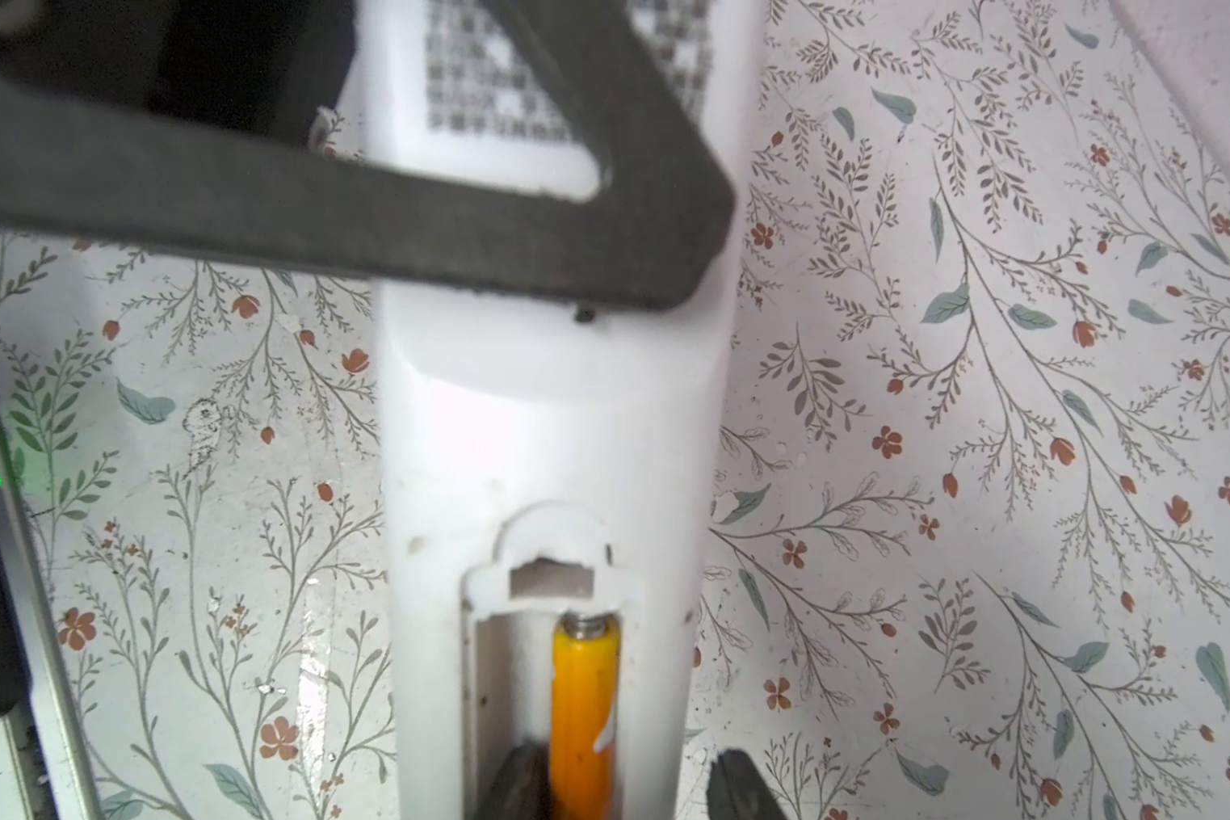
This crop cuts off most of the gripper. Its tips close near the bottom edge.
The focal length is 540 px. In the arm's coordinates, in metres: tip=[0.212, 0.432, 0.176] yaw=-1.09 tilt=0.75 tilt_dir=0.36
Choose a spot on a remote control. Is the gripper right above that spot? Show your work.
Remote control: pixel (546, 437)
Spot straight below the gripper: (621, 780)
Gap right in the image ~ -0.014 m
Gap up in the image ~ 0.046 m
Image right, in the arm's axes = (cos(yaw), sin(yaw)) = (cos(-1.09), sin(-1.09)) = (0.462, -0.887)
Image up, in the arm's axes = (-sin(yaw), cos(yaw)) = (0.887, 0.462)
Move = gap right * image right + gap up * image up = -0.014 * (0.462, -0.887) + 0.046 * (0.887, 0.462) = (0.034, 0.034) m
Target = tip + move = (0.212, 0.432) + (0.034, 0.034) = (0.246, 0.466) m
Length of the move = sqrt(0.034**2 + 0.034**2) = 0.048 m
Lined up (within 0.02 m)? 0.048 >= 0.02, so no
